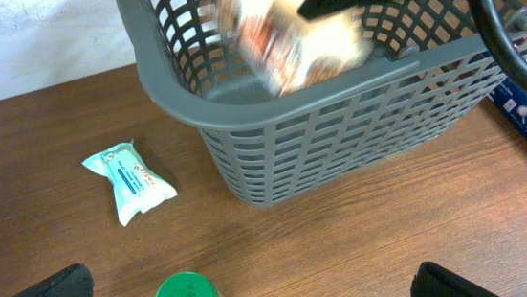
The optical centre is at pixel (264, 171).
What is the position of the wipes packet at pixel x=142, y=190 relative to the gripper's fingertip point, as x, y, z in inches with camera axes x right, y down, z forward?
-6.7, -0.3, 13.6
